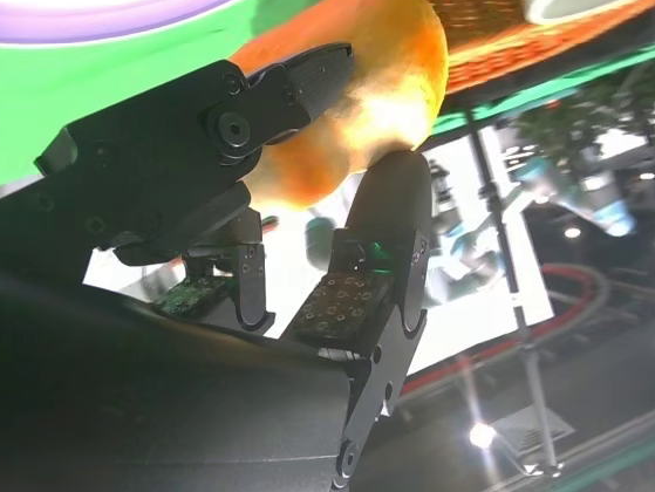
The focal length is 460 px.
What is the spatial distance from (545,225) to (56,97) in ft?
18.554

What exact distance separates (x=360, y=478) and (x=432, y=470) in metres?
0.612

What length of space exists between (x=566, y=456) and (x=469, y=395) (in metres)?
1.094

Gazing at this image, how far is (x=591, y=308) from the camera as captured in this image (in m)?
4.263

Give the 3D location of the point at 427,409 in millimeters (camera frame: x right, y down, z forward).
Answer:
(886, 1453, 4012)

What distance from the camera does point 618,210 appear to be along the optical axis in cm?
116.4

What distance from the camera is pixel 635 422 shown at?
286.3cm

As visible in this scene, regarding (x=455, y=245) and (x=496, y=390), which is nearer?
(x=455, y=245)

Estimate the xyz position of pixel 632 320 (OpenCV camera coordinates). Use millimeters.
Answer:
(2635, 644, 3822)

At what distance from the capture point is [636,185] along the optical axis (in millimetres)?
4754

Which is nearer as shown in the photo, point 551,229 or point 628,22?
point 628,22

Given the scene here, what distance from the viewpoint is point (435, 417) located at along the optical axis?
3856mm

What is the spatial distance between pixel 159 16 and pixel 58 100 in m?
0.135

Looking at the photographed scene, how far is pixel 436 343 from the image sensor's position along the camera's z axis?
211.3 cm

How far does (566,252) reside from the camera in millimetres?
5184

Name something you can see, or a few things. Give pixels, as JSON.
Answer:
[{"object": "roll", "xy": [373, 80]}]

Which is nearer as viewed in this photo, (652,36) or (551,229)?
(652,36)

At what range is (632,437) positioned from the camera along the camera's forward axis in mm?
2779
